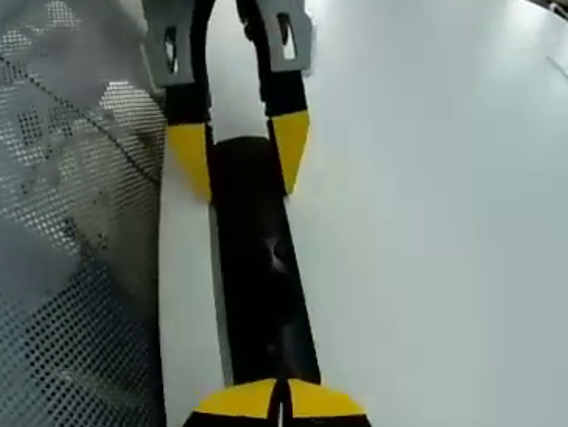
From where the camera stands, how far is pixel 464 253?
0.174m

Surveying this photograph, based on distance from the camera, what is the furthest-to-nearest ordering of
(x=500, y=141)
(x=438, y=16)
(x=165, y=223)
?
(x=438, y=16) → (x=500, y=141) → (x=165, y=223)

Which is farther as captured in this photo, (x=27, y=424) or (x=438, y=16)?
(x=438, y=16)

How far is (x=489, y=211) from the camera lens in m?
0.192

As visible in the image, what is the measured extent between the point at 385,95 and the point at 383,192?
10.8cm

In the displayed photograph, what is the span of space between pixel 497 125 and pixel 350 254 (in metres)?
0.202

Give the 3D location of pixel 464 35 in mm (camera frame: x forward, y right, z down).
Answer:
(366, 257, -254)

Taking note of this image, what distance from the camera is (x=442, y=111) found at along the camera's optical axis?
250 mm

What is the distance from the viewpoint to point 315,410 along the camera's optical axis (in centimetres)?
8.0

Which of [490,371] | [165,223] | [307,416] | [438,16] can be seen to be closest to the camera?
[307,416]

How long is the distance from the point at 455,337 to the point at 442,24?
43.6 cm

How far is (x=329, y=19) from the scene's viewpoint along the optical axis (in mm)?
352

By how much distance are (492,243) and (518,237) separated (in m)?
0.026

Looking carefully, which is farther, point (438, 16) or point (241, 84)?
point (438, 16)

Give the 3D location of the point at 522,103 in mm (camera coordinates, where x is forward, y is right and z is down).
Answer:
(275, 259, -121)

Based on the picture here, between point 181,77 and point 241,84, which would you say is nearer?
point 181,77

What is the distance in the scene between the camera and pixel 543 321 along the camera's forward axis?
14.6 centimetres

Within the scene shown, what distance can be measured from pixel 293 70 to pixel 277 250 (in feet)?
0.303

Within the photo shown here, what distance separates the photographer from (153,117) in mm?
238

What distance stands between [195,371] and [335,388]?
0.065 metres

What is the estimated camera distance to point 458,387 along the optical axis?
131mm

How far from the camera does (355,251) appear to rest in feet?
0.572

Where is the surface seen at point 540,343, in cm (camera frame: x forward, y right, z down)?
(13.9, 15.2, 7.5)
